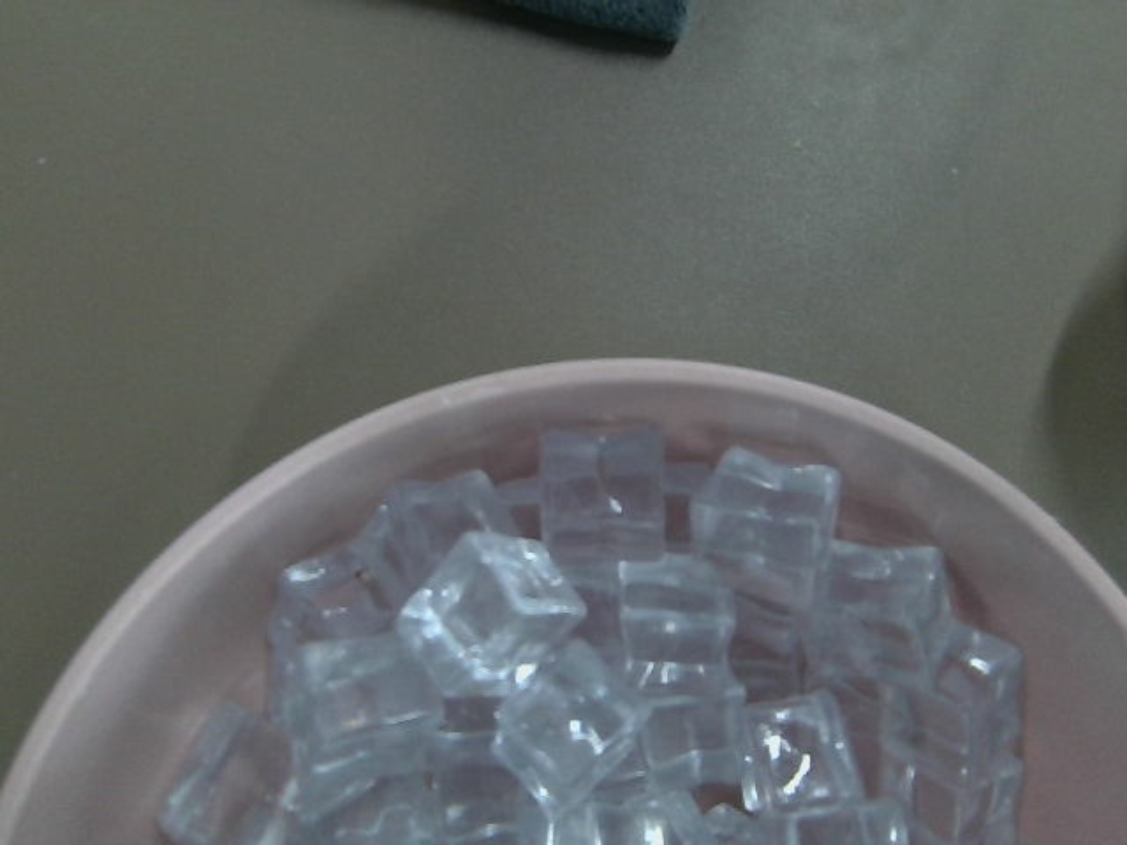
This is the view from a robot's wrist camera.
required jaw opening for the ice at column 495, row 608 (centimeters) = 3.1
